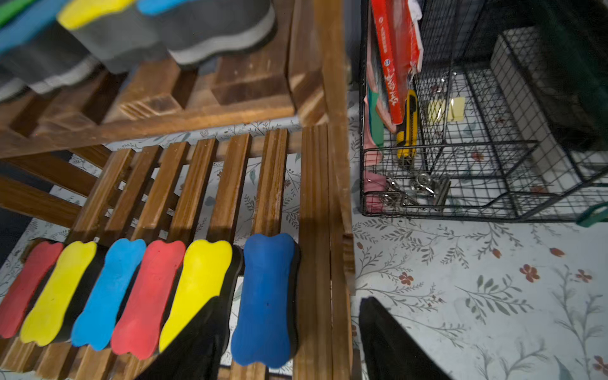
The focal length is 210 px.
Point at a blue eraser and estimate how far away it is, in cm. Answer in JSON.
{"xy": [264, 341], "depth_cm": 12.7}
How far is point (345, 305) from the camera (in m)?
0.141
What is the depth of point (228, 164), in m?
0.220
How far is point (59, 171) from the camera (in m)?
0.225
